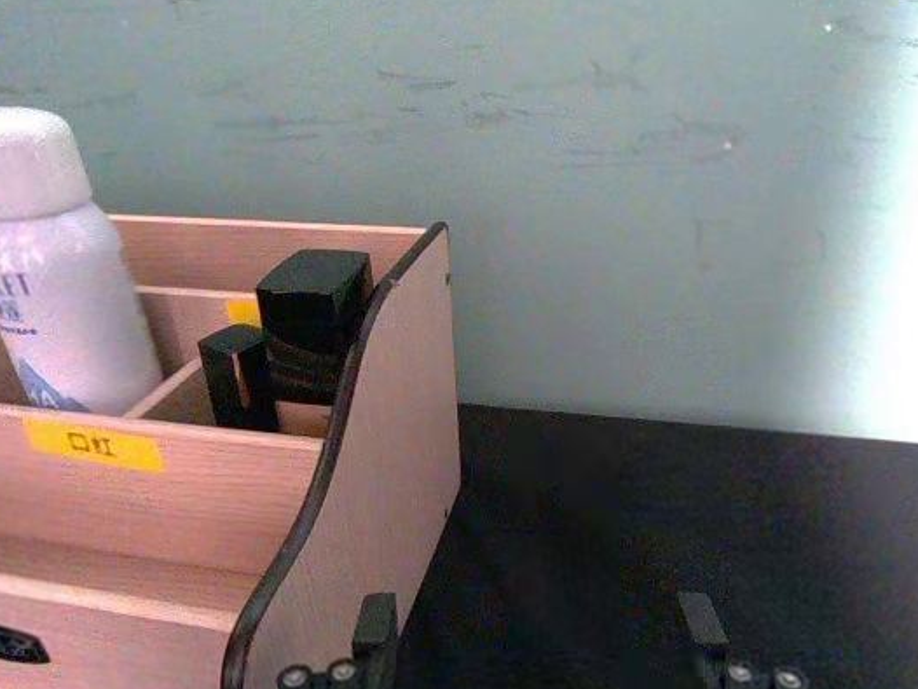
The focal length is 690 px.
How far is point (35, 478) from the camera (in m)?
0.240
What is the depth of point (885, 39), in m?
0.301
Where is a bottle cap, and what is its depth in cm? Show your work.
Position in the image: (16, 170)
Edges: (8, 107), (26, 217)
Span in the image = √((26 − 8)² + (217 − 107)²) = 111 px
Actual span ≈ 3.3 cm
Distance from the camera = focal length × actual span / span in the image = 690 × 3.3 / 111 = 20.5 cm
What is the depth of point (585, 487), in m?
0.349
